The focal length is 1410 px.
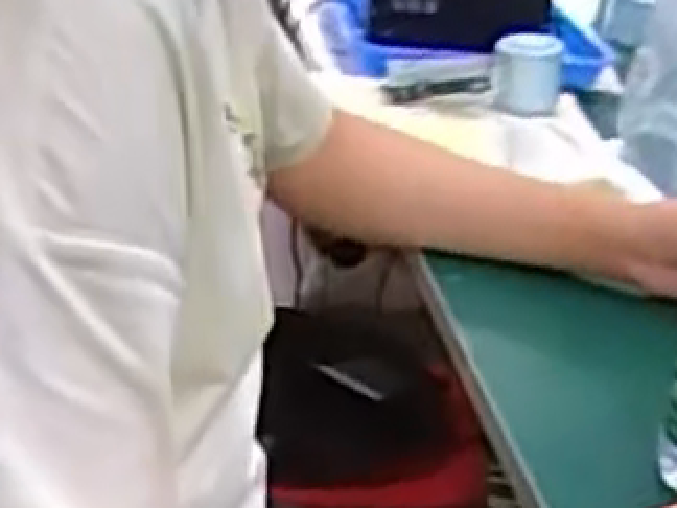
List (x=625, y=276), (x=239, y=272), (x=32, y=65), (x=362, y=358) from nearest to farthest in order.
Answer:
1. (x=32, y=65)
2. (x=239, y=272)
3. (x=625, y=276)
4. (x=362, y=358)

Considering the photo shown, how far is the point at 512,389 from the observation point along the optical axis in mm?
1001

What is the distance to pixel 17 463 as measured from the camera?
511mm

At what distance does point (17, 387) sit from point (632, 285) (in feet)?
1.865

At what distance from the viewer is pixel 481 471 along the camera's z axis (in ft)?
4.046

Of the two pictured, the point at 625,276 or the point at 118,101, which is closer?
the point at 118,101

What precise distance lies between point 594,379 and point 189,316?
0.463 m

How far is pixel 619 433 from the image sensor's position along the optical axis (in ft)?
3.288

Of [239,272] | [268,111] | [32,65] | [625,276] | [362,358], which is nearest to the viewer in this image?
[32,65]

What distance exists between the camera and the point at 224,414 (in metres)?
0.691

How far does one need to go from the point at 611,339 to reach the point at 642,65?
236 mm

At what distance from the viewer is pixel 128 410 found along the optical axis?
1.769 feet

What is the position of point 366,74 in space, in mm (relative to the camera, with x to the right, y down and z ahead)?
(28, -176, 1379)

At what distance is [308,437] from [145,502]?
650 millimetres

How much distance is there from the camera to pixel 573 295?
97.6 cm

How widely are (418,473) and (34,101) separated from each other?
0.774 metres

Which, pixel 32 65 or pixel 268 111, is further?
pixel 268 111

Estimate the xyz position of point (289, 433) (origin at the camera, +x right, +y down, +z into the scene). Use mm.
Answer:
(-41, 152, 1199)

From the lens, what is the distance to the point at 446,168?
1.018 m

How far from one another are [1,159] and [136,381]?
0.098 metres

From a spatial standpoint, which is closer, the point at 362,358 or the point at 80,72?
the point at 80,72

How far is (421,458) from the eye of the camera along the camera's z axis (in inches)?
48.68

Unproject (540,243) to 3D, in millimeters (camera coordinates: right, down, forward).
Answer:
(155, -8, 1078)
